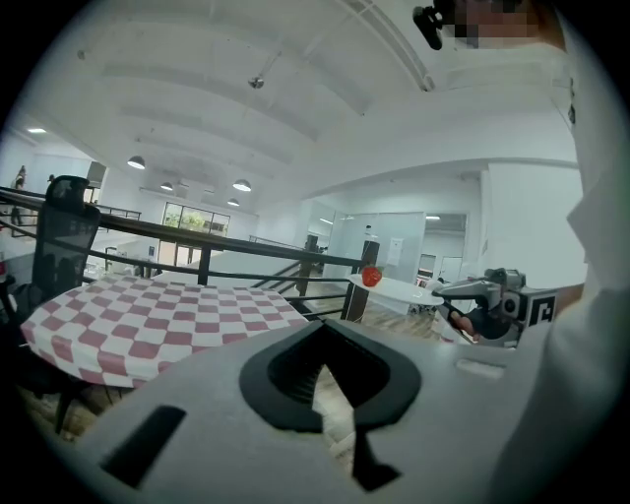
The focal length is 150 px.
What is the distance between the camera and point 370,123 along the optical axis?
200.9 cm

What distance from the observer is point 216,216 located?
557.9 centimetres

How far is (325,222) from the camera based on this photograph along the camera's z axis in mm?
4933

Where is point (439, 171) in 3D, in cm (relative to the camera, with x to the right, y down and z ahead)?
(141.6, -93.4, 134.4)

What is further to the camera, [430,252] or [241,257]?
[430,252]

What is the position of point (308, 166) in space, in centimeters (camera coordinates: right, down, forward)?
(-25.8, -206.0, 334.9)

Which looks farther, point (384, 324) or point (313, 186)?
point (313, 186)

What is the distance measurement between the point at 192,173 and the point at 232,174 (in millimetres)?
1792

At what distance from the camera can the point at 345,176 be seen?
7.644 ft

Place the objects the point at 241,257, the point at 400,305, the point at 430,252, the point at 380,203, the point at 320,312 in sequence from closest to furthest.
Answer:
the point at 320,312, the point at 241,257, the point at 400,305, the point at 380,203, the point at 430,252

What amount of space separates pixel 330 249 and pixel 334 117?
365.6cm

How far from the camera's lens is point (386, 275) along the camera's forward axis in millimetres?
3707

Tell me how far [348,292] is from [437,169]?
181.9 centimetres

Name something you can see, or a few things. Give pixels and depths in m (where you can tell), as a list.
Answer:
- strawberry [371, 278]: 0.237 m
- plate [409, 288]
- table [147, 319]

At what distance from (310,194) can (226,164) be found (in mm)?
3635

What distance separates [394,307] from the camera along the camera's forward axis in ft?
11.106

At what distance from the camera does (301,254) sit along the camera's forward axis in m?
1.242

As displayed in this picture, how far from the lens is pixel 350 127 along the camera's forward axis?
2372 mm
